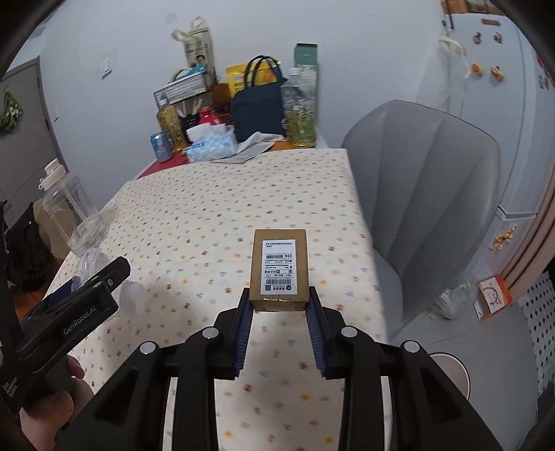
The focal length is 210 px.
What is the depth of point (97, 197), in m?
1.180
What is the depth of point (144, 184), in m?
0.547
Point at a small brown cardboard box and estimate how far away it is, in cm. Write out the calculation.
Location: (280, 269)
Opposite edges: (251, 270), (308, 270)
Size in pixels = 308 − 251 = 57 px
True size ≈ 3.2 cm
Distance from the camera = focal length × true size ÷ size in pixels = 210 × 3.2 ÷ 57 = 11.8 cm
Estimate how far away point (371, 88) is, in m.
0.718
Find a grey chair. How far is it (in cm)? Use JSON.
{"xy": [427, 194], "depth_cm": 42.3}
